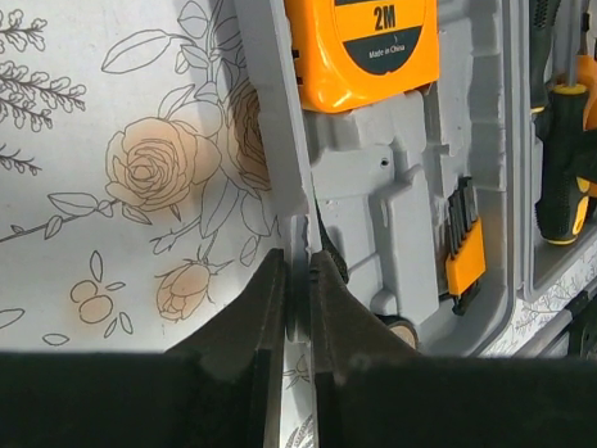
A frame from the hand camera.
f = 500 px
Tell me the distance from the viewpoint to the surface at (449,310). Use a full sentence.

The camera sees the surface at (449,310) at a depth of 9.2 in.

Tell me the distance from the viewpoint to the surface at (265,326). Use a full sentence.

The camera sees the surface at (265,326) at a depth of 3.5 in.

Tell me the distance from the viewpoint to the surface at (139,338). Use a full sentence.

The camera sees the surface at (139,338) at a depth of 5.8 in.

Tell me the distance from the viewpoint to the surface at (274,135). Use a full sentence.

The camera sees the surface at (274,135) at a depth of 5.6 in.

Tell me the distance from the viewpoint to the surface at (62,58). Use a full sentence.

The camera sees the surface at (62,58) at a depth of 4.6 in.

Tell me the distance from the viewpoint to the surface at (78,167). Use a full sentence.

The camera sees the surface at (78,167) at a depth of 4.9 in.

